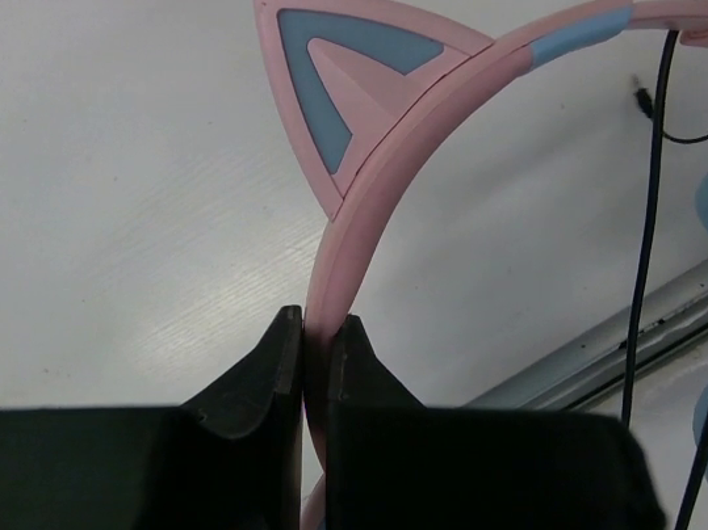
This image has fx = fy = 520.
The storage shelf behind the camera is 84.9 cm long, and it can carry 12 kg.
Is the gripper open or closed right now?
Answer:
Closed on the pink band
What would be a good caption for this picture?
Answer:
A pink and blue cat-ear headband above a pale surface, with black cable nearby.
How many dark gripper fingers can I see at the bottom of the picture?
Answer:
There are two dark gripper fingers.
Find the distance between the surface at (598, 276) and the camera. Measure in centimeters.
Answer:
34.5 cm
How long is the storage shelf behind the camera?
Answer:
The storage shelf is 84.9 cm long.
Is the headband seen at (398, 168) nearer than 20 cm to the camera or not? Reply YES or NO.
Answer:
YES
